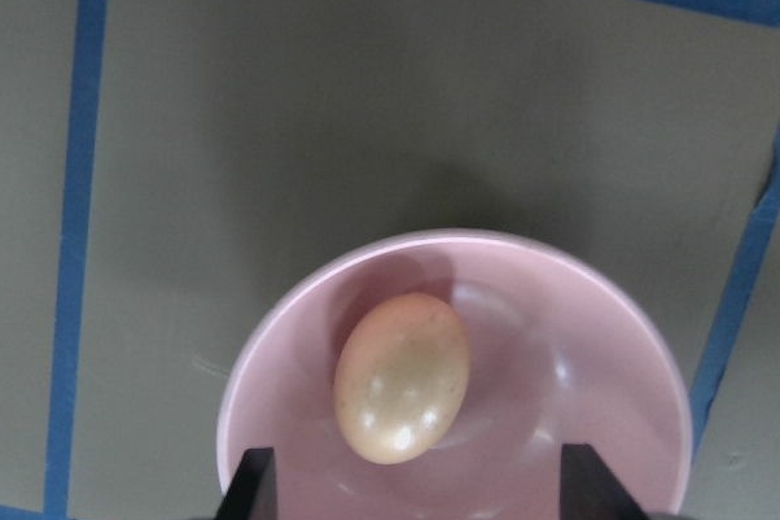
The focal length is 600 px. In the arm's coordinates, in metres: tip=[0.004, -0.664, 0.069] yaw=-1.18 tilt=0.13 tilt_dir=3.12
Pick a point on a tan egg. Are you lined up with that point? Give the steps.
Tan egg: pixel (402, 379)
Spot straight below the gripper: (413, 420)
Error right in the image ≈ -0.004 m
Error up in the image ≈ 0.012 m
Image right, in the arm's axes = (cos(yaw), sin(yaw)) = (cos(-1.18), sin(-1.18)) = (0.381, -0.925)
Image up, in the arm's axes = (-sin(yaw), cos(yaw)) = (0.925, 0.381)
Move = error right · image right + error up · image up = -0.004 · (0.381, -0.925) + 0.012 · (0.925, 0.381) = (0.010, 0.008) m
New position = tip + move = (0.004, -0.664) + (0.010, 0.008) = (0.014, -0.656) m
Distance to move = √(0.010² + 0.008²) = 0.013 m
Lined up (within 0.02 m)? 0.013 < 0.02, so yes
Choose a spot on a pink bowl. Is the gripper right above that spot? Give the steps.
Pink bowl: pixel (599, 359)
Spot straight below the gripper: (413, 420)
Error right in the image ≈ 0.059 m
Error up in the image ≈ 0.017 m
Image right, in the arm's axes = (cos(yaw), sin(yaw)) = (cos(-1.18), sin(-1.18)) = (0.381, -0.925)
Image up, in the arm's axes = (-sin(yaw), cos(yaw)) = (0.925, 0.381)
Move = error right · image right + error up · image up = 0.059 · (0.381, -0.925) + 0.017 · (0.925, 0.381) = (0.038, -0.048) m
New position = tip + move = (0.004, -0.664) + (0.038, -0.048) = (0.042, -0.712) m
Distance to move = √(0.038² + (-0.048)²) = 0.061 m
Lined up (within 0.02 m)? 0.061 ≥ 0.02, so no
